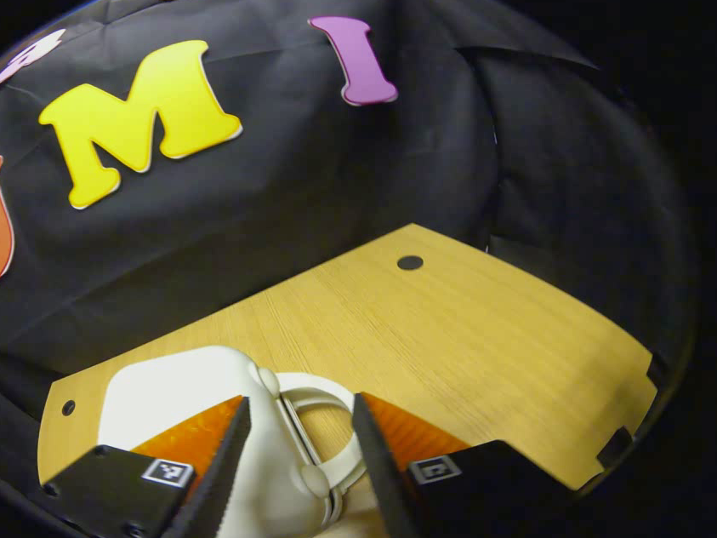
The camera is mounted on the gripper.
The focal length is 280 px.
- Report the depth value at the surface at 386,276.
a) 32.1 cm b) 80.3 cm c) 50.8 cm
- c)
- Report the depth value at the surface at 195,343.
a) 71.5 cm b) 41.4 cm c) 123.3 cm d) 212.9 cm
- b)
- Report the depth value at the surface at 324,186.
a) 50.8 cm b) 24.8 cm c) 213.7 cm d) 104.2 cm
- a)
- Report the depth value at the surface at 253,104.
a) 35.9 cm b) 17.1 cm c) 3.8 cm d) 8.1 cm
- a)
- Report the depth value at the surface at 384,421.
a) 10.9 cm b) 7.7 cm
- a)
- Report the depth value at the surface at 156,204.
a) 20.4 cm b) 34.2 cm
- b)
